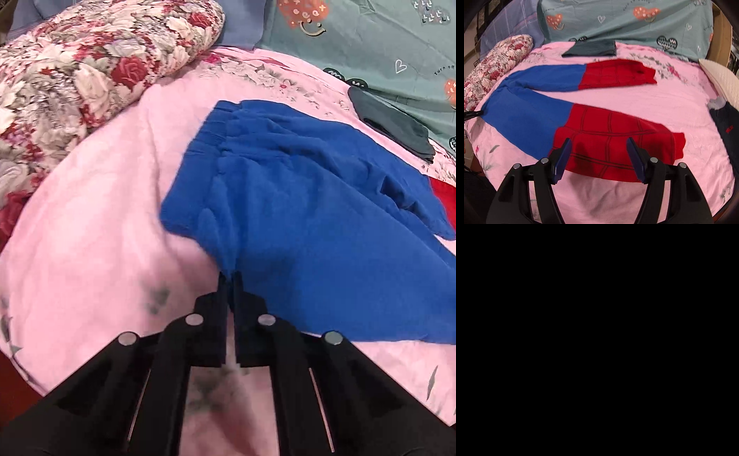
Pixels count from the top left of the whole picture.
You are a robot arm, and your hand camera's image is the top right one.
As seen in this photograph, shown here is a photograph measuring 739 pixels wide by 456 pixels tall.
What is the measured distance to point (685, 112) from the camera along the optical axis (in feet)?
0.697

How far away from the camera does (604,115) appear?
18.8 cm

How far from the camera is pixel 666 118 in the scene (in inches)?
7.86

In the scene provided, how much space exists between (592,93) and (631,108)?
10.0cm

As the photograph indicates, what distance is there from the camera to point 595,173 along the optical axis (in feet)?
0.411

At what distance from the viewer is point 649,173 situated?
0.062 metres

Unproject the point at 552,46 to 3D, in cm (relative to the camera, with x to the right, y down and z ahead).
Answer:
(-31.9, -44.0, 55.5)

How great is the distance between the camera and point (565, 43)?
0.543 metres

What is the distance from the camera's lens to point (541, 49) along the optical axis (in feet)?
1.860

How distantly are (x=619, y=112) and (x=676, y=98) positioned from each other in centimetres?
19.8

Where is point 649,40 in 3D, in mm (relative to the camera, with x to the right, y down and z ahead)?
(297, -433, 476)

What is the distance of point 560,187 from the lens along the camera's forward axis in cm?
11.1

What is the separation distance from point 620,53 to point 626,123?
39.2cm

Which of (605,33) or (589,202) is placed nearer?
(589,202)

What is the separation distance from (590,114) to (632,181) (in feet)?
0.436

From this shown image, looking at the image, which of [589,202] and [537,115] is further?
[537,115]
